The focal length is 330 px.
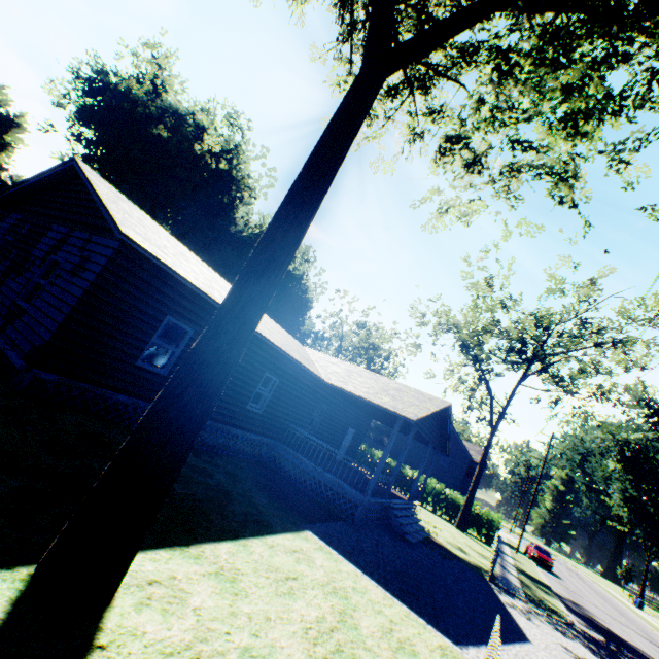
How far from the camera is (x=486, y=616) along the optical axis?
33.0 feet

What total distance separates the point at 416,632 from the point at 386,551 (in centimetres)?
462

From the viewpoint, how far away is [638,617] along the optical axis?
30594 millimetres

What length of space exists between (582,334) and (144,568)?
3018 cm

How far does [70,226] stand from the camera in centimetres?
991

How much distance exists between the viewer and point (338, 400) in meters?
19.2

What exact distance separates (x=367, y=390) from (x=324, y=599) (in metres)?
9.25

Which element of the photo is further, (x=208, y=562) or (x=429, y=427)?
(x=429, y=427)

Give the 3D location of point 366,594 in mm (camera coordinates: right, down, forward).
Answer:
(826, 5988, 7441)

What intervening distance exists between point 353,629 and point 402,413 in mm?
7755

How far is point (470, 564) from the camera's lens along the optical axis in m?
16.1

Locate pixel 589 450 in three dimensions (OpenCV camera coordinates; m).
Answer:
(61.84, 28.78, 78.38)

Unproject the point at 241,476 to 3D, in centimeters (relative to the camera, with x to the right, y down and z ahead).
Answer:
(-303, 504, 1133)

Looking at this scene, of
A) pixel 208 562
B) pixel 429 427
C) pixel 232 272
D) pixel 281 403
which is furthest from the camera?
pixel 232 272

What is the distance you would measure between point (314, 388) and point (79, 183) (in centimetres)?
1247

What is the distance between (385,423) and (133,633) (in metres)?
19.5

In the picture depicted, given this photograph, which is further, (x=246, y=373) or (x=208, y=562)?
(x=246, y=373)

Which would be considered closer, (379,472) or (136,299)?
(136,299)

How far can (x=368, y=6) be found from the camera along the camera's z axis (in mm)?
11094

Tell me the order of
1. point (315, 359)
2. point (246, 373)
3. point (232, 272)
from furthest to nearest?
point (232, 272) → point (315, 359) → point (246, 373)

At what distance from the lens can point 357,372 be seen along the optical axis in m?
19.0

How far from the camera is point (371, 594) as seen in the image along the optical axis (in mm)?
7570

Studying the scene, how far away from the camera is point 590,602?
2445 centimetres
